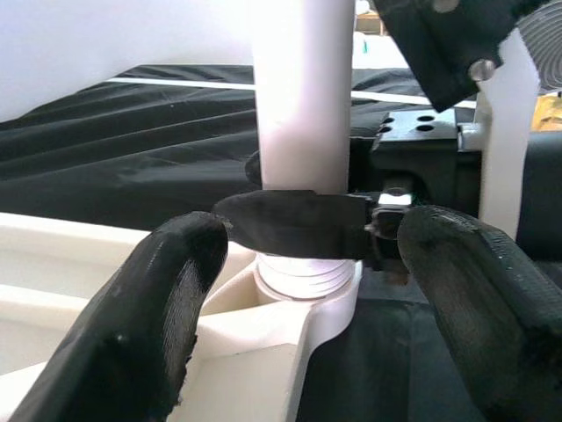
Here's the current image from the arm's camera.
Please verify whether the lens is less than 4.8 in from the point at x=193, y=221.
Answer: Yes
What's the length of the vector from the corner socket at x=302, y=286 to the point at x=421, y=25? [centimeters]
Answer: 11 cm
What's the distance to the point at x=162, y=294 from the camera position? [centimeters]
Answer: 6 cm
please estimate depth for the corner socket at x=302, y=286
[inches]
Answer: 6 in
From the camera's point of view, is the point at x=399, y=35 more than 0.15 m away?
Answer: No
